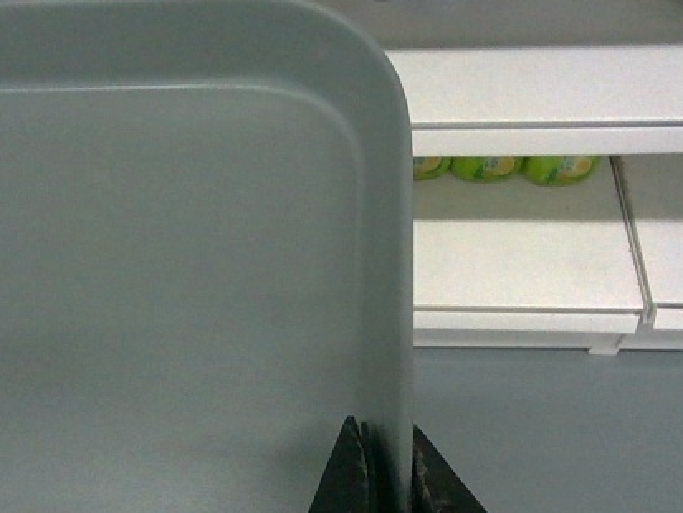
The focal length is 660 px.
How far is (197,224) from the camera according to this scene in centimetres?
12.1

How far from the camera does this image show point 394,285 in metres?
0.103

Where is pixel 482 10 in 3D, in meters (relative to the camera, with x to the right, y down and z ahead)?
(0.156, -0.273, 0.759)

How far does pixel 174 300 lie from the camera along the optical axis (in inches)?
4.37

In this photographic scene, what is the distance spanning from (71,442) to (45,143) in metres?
0.061

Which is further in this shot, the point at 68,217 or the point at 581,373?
the point at 581,373

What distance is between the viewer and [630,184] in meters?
0.938

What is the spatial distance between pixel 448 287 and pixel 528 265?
0.109 m

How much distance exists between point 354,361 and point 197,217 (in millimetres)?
39

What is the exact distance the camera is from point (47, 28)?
129 millimetres

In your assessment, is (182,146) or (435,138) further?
(435,138)

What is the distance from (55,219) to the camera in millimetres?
123

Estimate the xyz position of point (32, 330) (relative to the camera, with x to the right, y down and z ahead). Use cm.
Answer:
(-5.5, 1.3, 11.6)

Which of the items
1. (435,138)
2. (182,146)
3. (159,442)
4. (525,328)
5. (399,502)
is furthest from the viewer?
(525,328)

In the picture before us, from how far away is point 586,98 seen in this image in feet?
2.215

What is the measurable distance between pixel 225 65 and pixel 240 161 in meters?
0.020

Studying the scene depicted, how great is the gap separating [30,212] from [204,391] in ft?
0.165

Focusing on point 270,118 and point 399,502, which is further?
point 270,118

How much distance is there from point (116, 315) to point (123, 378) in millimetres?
11

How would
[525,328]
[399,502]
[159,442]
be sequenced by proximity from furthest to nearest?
[525,328] > [159,442] > [399,502]

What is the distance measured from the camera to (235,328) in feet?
0.358

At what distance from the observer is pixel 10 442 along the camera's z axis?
0.355 feet

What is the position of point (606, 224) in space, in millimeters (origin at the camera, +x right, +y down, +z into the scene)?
(354, -43, 906)
